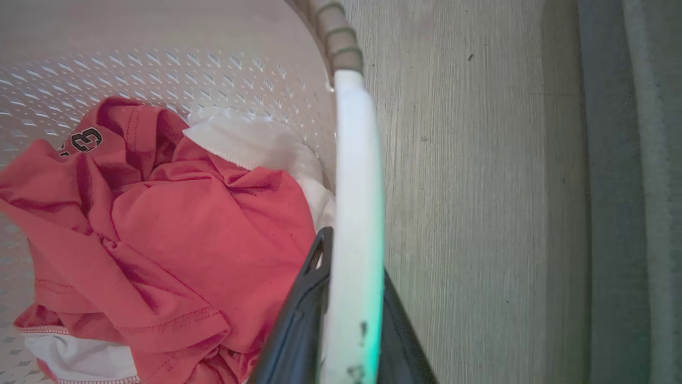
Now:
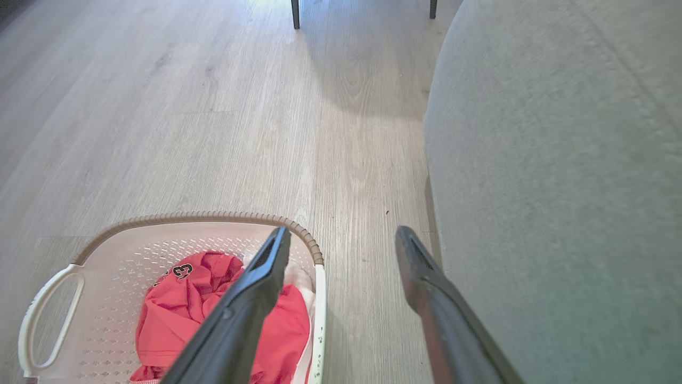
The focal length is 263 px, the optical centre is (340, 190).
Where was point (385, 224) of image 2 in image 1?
[466, 78]
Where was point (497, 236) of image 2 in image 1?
out of view
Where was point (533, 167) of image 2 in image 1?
out of view
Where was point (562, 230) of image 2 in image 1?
out of view
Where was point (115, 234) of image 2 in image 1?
out of view
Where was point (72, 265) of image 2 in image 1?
out of view
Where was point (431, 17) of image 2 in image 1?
out of view
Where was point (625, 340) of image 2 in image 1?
out of view
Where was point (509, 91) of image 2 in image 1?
out of view
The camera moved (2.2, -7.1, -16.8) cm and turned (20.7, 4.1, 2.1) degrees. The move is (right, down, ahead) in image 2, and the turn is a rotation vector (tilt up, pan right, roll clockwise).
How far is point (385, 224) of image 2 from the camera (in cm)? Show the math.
Same point in image 1: (466, 78)
Lens distortion: small
Without the rotation = (466, 78) rotated by (-20.7, -4.1, -2.1) degrees = (432, 177)
Shift in x = 432 - 385 = 47 px
Pixels from centre = 432 - 340 = 92 px
Depth = (focal length · move right - pixels from centre · move ahead) / shift = (263 · 2.2 - 92 · (-16.8)) / 47 = (578.6 - (-1545.6)) / 47 = 2124.2 / 47 = 45.2 cm
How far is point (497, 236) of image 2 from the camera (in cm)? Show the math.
Same point in image 1: out of view, so can't triangulate
Estimated depth ≈ 18.9 cm
